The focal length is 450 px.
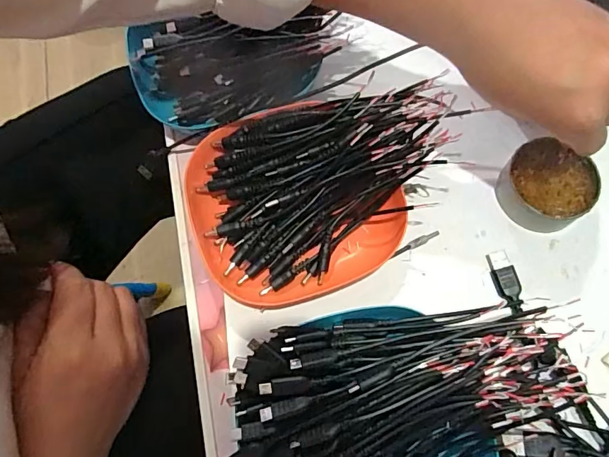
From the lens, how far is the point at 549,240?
0.318 meters

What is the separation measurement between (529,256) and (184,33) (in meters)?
0.313

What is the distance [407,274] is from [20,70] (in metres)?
1.066

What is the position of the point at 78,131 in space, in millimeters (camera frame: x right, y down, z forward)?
(-188, -81, 395)

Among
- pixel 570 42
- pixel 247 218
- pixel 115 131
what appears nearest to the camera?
pixel 570 42

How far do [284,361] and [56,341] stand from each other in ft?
0.430

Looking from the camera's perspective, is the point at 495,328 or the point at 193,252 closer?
the point at 495,328

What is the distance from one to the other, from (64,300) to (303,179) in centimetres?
16.6

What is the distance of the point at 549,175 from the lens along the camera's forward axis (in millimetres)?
317

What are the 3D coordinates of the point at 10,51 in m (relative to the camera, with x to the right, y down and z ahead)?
(-0.619, -0.374, 1.014)

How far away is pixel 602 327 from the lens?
0.296m

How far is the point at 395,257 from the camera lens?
12.62 inches

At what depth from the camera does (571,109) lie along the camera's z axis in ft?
0.758

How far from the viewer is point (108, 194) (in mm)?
413

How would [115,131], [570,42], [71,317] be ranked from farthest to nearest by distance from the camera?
[115,131] > [71,317] > [570,42]

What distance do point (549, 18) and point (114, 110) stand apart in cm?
32.8

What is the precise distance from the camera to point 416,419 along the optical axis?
0.246 meters

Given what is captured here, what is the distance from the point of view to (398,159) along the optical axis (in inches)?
11.82

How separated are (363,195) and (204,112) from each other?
0.470 feet

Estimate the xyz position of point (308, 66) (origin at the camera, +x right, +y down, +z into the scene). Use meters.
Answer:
(0.003, -0.125, 0.350)

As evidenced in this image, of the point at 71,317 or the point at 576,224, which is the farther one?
the point at 576,224

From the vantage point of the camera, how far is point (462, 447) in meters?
0.252
